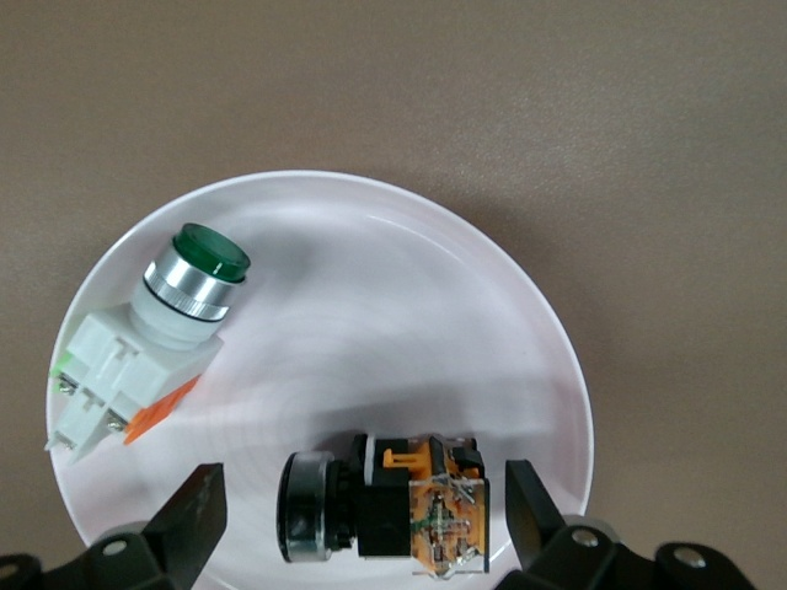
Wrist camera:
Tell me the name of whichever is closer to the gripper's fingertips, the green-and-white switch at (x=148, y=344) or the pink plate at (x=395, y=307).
The pink plate.

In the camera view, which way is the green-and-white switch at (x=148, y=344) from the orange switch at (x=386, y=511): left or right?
Left.

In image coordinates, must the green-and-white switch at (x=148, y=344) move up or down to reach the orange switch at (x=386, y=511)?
Down.

